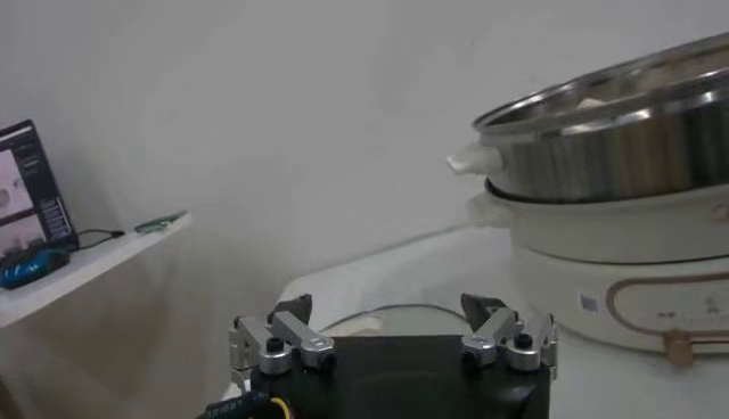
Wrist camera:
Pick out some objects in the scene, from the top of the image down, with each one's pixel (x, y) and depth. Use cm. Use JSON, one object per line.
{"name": "stainless steel steamer pot", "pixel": [655, 124], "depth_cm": 24.4}
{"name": "white electric cooker", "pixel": [609, 187], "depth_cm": 27.4}
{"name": "computer monitor", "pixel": [33, 215], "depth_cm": 71.7}
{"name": "blue computer mouse", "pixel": [43, 262], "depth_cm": 50.2}

